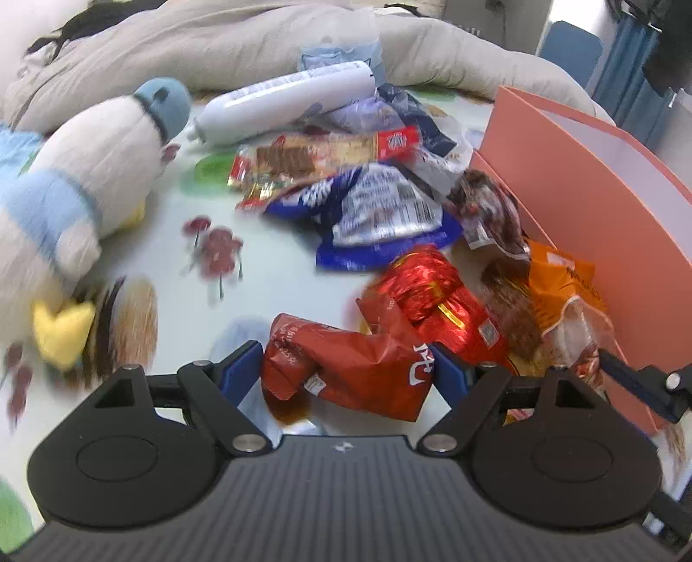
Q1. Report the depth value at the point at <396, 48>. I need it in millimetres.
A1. 479

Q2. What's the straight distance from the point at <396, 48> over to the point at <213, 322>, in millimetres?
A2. 548

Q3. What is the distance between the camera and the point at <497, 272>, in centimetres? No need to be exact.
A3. 26

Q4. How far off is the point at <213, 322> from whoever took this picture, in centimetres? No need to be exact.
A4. 20

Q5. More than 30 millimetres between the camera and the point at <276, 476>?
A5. Yes

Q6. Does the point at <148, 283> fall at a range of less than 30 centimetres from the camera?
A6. Yes

